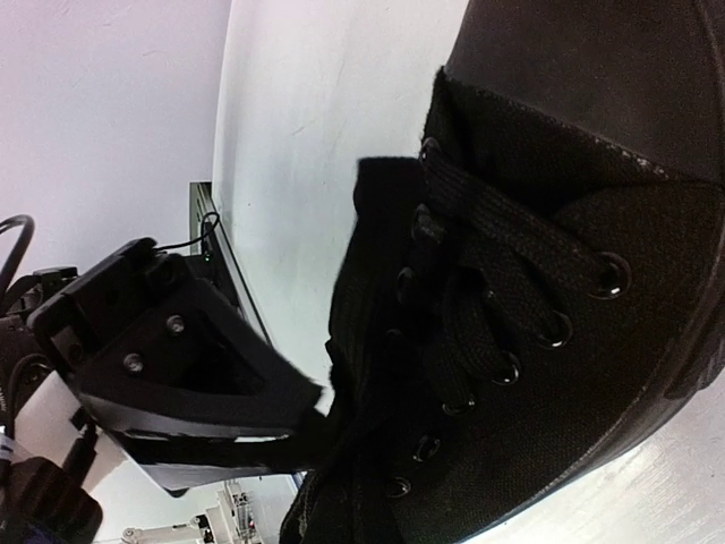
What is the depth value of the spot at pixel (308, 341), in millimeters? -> 288mm
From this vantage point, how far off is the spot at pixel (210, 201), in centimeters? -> 61.6cm
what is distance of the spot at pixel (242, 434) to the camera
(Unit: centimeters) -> 9.7cm
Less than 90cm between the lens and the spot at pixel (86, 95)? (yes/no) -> yes
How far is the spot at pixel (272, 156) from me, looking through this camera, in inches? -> 12.6in
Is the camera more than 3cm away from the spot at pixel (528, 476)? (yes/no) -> yes
